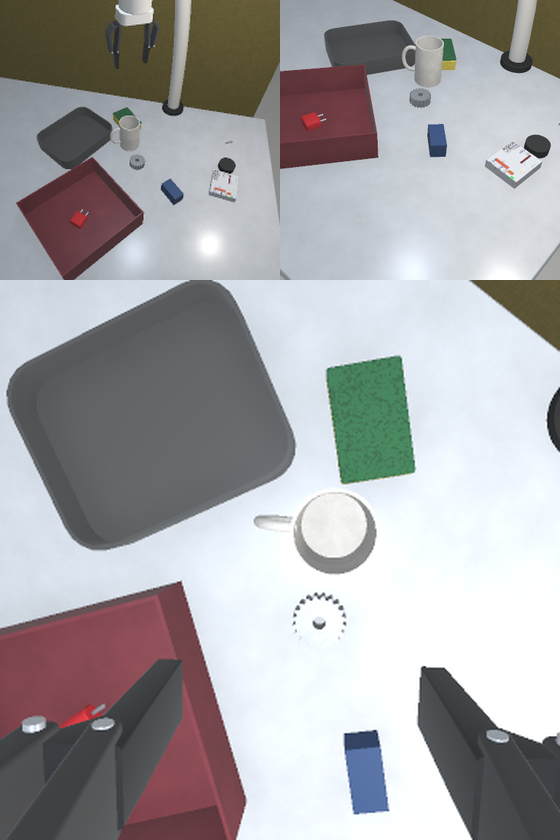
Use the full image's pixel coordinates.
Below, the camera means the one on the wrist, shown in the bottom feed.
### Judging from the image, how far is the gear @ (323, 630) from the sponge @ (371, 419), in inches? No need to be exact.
Somewhere around 8 in.

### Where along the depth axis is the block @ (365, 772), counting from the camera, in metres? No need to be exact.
0.51 m.

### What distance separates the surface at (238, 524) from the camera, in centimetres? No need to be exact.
Looks like 53 cm.

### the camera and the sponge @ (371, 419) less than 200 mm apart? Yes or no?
no

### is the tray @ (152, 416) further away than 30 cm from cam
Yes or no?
yes

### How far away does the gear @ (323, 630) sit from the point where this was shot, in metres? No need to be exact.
Around 0.51 m.

